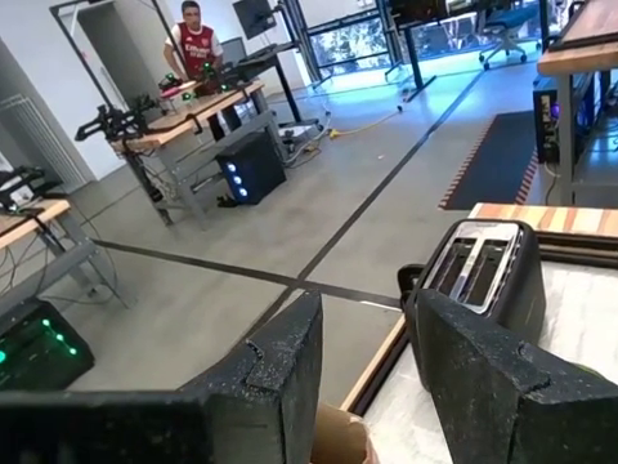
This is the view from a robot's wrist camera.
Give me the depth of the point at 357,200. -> 2.90 meters
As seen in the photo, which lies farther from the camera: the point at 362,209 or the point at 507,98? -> the point at 507,98
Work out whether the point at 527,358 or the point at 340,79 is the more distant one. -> the point at 340,79
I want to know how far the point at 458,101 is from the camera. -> 3.74 meters
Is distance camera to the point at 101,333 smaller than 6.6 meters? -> yep
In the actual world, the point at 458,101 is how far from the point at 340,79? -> 1.79 meters
